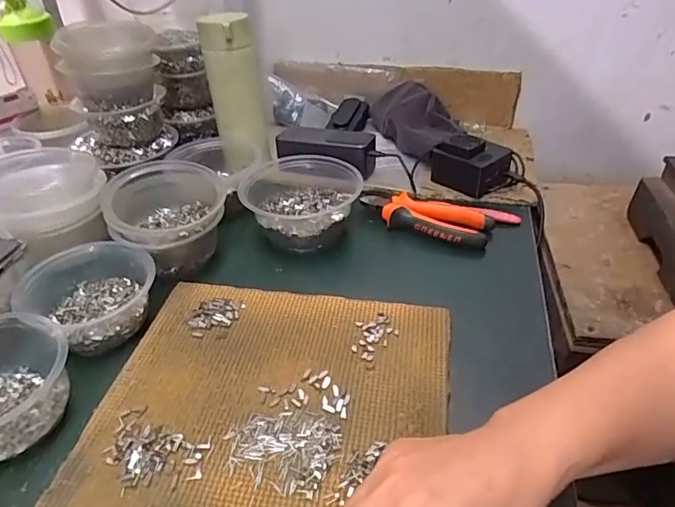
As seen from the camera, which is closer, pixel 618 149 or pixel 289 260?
pixel 289 260

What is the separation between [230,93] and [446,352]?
0.425 m

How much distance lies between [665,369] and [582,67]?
0.537 m

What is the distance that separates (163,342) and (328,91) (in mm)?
547

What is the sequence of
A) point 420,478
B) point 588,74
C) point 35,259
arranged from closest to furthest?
point 420,478 → point 35,259 → point 588,74

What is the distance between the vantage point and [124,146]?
624 mm

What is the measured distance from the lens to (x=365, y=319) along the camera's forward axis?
44.7 centimetres

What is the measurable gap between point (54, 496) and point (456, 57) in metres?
0.905

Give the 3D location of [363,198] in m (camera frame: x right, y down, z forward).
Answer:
(0.031, -0.067, 0.599)

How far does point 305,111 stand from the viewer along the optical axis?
30.78 inches

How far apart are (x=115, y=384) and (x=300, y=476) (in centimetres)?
17.6

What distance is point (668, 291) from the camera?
0.497m

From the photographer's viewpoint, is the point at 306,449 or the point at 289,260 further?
the point at 289,260

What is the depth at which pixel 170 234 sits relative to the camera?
471 millimetres

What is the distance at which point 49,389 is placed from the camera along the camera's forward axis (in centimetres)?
39.0

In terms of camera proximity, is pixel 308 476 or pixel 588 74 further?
pixel 588 74

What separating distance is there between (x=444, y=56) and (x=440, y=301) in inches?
23.38

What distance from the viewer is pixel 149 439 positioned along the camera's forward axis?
1.179 ft

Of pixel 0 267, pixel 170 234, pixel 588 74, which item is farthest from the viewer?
pixel 588 74

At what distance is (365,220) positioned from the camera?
591 millimetres

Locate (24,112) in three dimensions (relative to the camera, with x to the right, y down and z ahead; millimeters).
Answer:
(-453, -204, 716)

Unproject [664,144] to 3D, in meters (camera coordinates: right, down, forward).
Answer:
(0.484, -0.161, 0.733)

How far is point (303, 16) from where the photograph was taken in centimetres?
109.6
